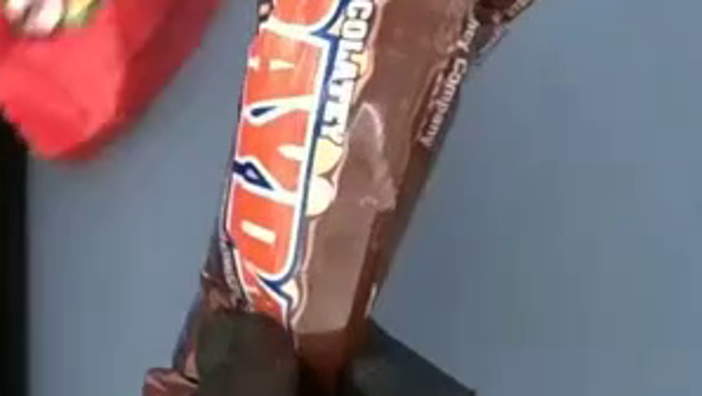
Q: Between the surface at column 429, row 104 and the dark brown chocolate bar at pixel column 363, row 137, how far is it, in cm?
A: It comes to 0.8 cm.
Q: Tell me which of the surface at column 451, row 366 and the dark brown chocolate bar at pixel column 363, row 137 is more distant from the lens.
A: The surface at column 451, row 366 sits farther back.
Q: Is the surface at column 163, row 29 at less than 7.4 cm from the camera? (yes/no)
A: no
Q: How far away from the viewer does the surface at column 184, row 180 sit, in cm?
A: That's 14.0 cm.
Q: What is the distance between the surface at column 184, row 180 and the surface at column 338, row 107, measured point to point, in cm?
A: Around 6.2 cm, point to point.
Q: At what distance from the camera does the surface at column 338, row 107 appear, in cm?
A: Somewhere near 8.6 cm.
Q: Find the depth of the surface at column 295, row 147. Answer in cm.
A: Depth: 8.8 cm.
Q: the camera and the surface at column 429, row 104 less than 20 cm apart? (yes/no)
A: yes
